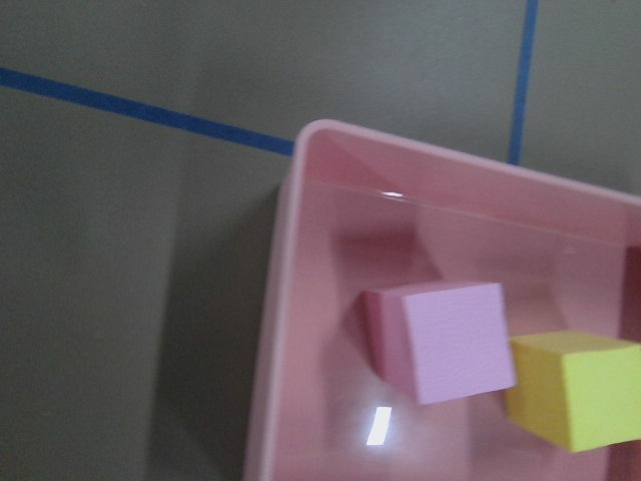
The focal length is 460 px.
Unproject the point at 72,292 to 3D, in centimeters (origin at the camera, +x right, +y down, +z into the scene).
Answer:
(-14.6, 2.9, 27.3)

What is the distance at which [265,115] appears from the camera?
30.1cm

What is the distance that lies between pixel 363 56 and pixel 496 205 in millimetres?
135

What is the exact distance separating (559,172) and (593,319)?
0.383 ft

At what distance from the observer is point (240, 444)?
0.969ft

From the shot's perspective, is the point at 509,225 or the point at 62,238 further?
the point at 509,225

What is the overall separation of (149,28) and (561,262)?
1.084 feet

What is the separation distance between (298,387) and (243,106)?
18.6 cm

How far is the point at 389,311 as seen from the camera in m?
0.28

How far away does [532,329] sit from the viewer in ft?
1.14

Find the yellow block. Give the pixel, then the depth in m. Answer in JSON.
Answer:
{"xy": [576, 392], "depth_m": 0.283}

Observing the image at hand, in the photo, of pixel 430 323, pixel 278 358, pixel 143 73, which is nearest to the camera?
pixel 278 358

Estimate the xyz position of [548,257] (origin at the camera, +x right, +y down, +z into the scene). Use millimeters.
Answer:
(172, 11, 352)

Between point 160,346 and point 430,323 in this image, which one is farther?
point 160,346

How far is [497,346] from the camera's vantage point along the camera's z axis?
0.27 metres

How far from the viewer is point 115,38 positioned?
279mm

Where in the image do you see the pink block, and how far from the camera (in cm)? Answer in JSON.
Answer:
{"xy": [451, 342], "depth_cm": 26.1}

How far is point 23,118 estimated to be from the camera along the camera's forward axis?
0.876ft

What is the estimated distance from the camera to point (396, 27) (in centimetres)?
32.3
